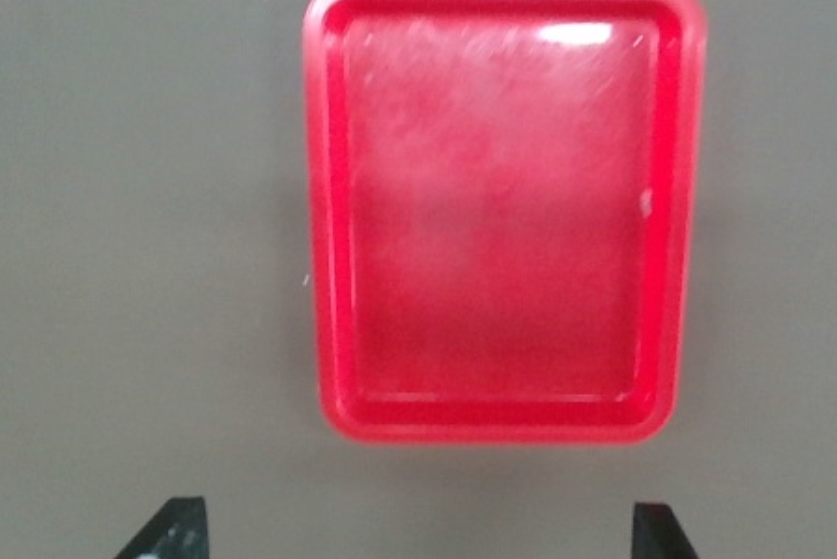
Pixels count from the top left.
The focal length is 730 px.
in-hand camera vertical offset from the tool axis to the red tray at pixel (501,120) (metres; count down as positive): -0.114
the red tray at pixel (501,120) left-right offset from the jaws (metres; count right as positive): 0.033
remaining stroke from the fingertips to the red tray at pixel (501,120) (metres): 0.372
